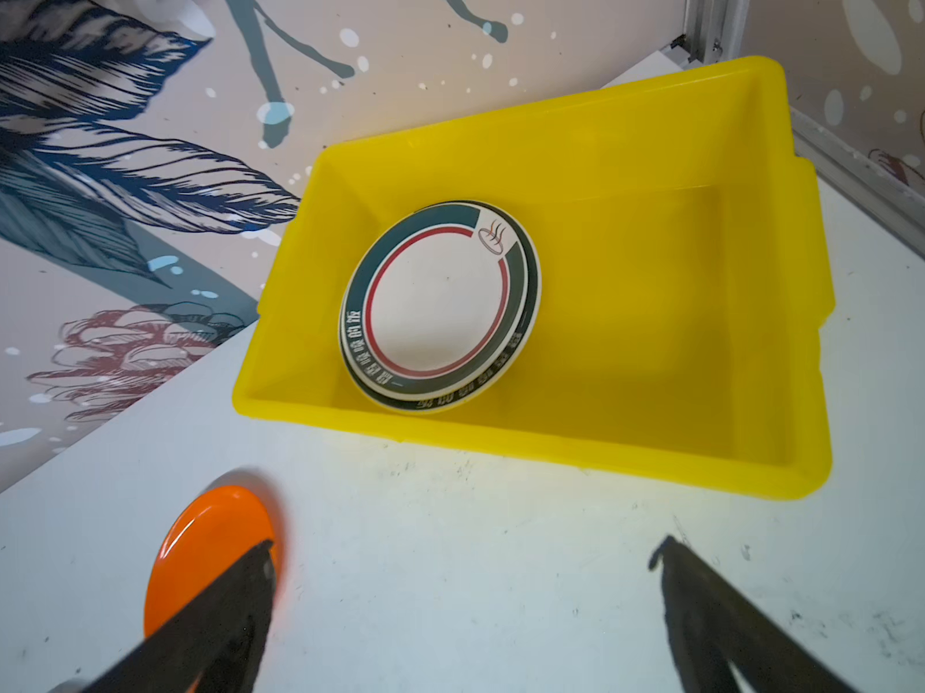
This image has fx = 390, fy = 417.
<question>What's the approach-axis offset to the yellow plastic bin @ [516, 440] from the fingertips? (Unit: cm) Roughly is fine.</question>
<answer>around 10 cm</answer>
<question>left or right of the jaws: the yellow plastic bin @ [516, 440]</question>
<answer>right</answer>
